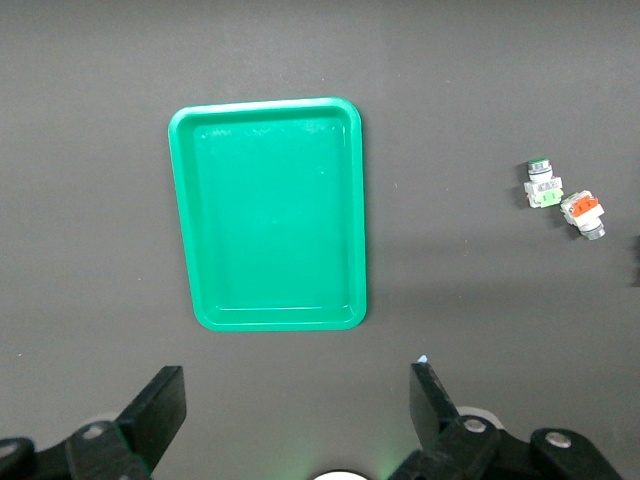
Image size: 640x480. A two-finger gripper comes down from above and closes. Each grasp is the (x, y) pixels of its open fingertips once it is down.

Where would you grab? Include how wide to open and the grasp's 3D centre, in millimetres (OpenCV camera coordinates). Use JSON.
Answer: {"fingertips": [[516, 186], [563, 178]], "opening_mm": 62, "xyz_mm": [298, -85, 529]}

